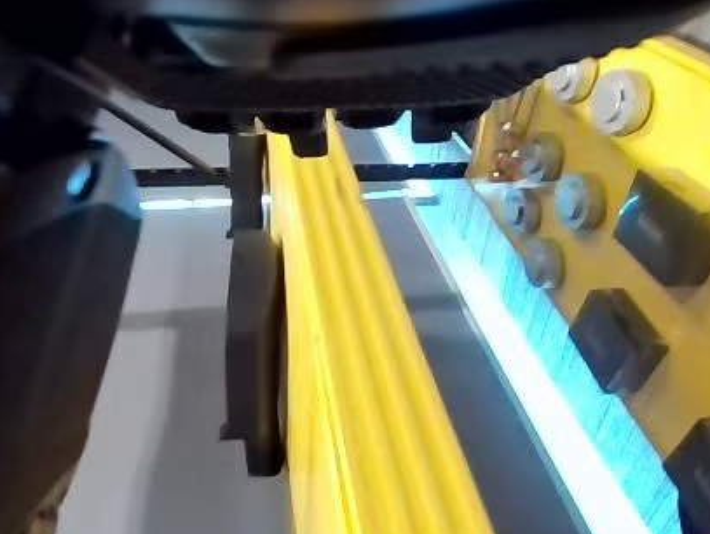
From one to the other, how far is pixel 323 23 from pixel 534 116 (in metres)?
1.02

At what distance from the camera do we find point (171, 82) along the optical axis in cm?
6.8

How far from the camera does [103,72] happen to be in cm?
6.1

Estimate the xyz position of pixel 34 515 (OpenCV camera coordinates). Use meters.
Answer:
(-0.042, 0.032, 0.066)

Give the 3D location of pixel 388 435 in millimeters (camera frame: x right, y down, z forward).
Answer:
(10, 54, 177)

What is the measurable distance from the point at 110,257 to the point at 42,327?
0.01 metres

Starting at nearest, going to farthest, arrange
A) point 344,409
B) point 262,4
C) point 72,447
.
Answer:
point 262,4 < point 72,447 < point 344,409

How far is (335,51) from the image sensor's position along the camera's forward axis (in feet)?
0.21

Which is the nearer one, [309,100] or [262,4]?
[262,4]

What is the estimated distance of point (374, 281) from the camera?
230 millimetres

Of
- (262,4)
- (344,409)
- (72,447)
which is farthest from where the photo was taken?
(344,409)

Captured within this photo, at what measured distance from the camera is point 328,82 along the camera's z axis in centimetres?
7.0

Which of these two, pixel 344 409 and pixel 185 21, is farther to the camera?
pixel 344 409

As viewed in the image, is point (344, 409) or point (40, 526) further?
point (344, 409)

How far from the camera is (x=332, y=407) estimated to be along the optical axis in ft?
0.59

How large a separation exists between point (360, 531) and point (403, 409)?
39 mm

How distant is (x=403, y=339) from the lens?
207 millimetres

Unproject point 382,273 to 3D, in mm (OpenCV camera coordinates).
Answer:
(12, 3, 235)

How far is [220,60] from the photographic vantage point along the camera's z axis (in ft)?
0.21

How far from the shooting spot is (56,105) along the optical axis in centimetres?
5.7

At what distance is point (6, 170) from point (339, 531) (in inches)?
6.15
